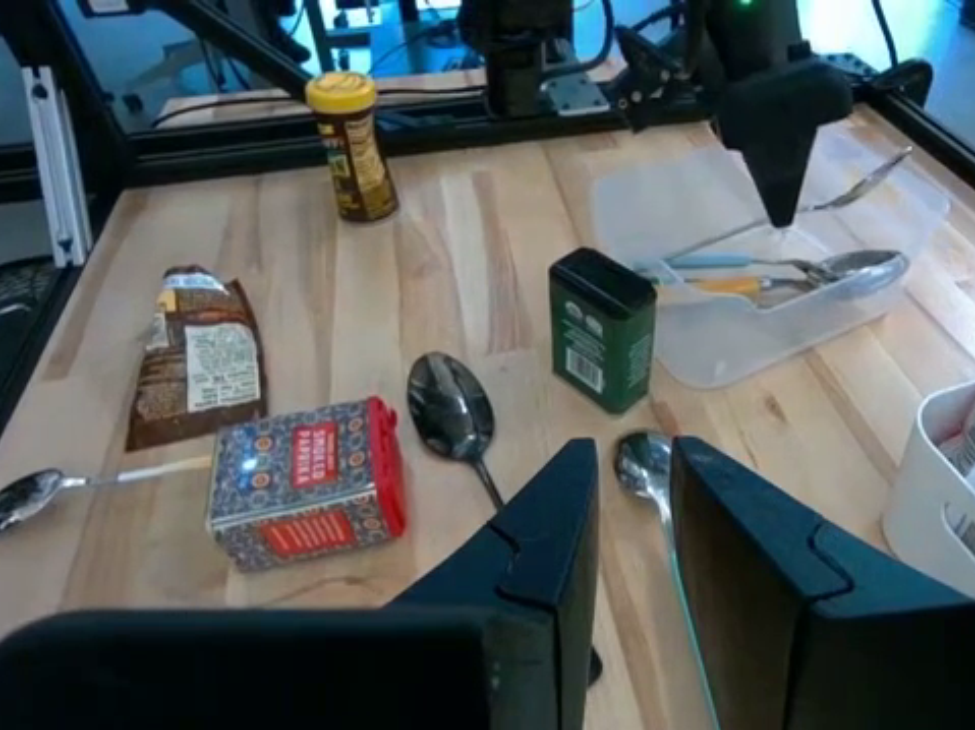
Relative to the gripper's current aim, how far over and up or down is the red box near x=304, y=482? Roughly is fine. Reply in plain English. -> 14 cm left and 10 cm down, then it's aligned.
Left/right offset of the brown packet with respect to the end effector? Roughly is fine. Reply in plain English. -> Looks like 25 cm left.
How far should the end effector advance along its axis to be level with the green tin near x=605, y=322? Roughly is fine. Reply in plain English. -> About 23 cm.
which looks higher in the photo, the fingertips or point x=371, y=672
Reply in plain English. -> The fingertips are higher in the photo.
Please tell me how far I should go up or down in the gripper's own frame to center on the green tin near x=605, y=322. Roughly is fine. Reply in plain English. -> The up/down offset of the green tin near x=605, y=322 from the tool axis, in the end effector's frame, is 5 cm down.
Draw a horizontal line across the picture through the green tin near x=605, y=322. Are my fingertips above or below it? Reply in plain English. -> The fingertips appear below the green tin near x=605, y=322 in the picture.
